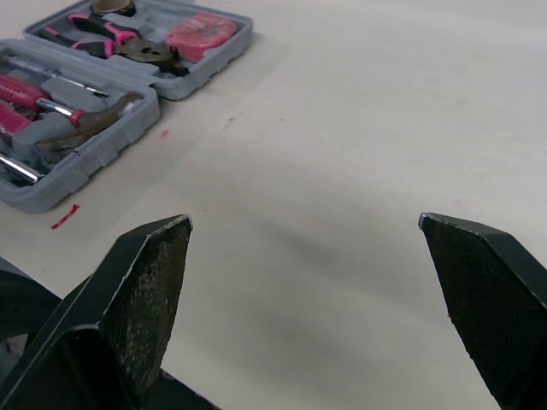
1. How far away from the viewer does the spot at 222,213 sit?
19.2 cm
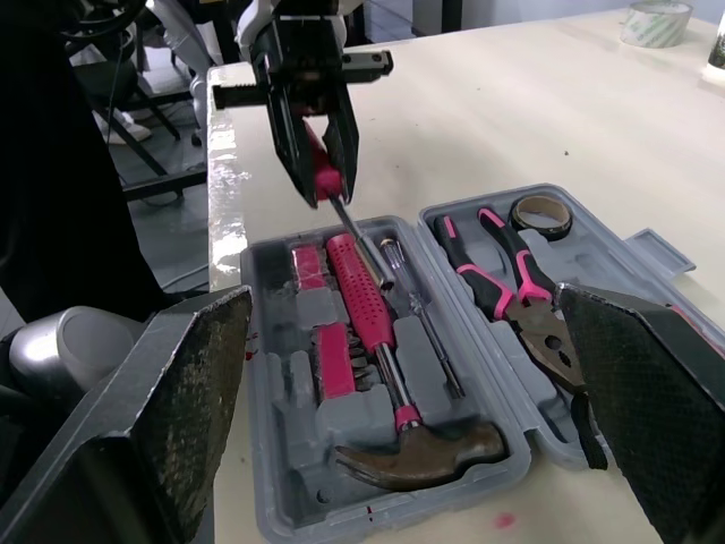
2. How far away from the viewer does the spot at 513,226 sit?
32.1 cm
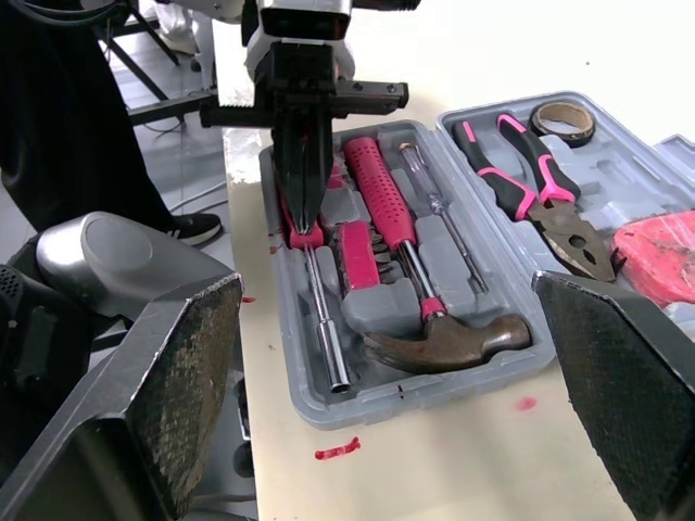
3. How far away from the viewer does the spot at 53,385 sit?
25.8 cm
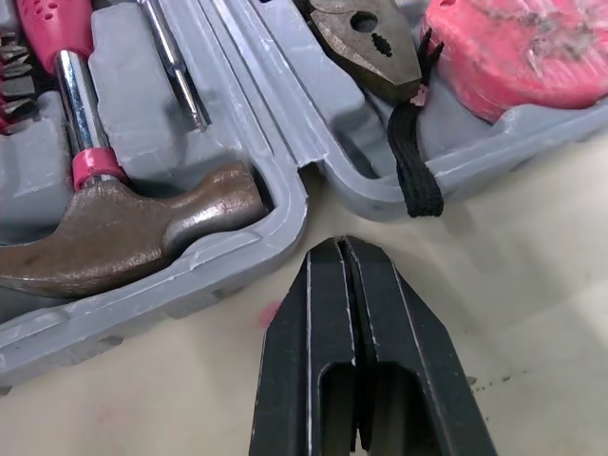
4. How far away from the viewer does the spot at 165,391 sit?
8.6 cm
